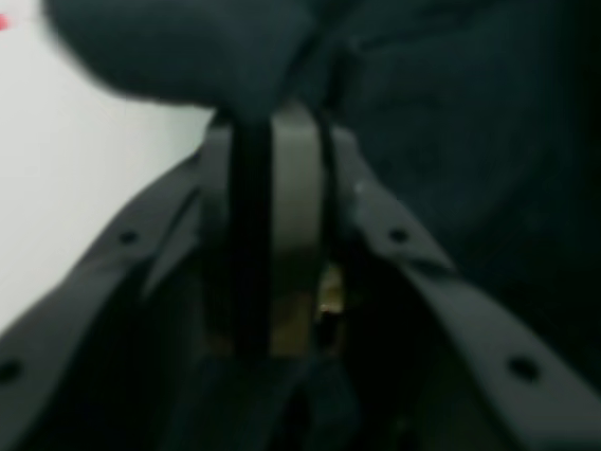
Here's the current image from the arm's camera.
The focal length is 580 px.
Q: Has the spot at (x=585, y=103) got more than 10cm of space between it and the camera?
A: Yep
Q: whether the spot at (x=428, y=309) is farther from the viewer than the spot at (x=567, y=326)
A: Nope
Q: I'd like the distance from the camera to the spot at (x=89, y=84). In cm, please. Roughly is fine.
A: I'd say 25cm.
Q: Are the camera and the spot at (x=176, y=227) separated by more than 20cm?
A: Nope
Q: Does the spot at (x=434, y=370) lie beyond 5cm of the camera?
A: Yep
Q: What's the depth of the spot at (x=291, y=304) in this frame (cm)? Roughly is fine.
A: That's 10cm.
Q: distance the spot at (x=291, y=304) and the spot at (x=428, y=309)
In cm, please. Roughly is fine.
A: Around 3cm.
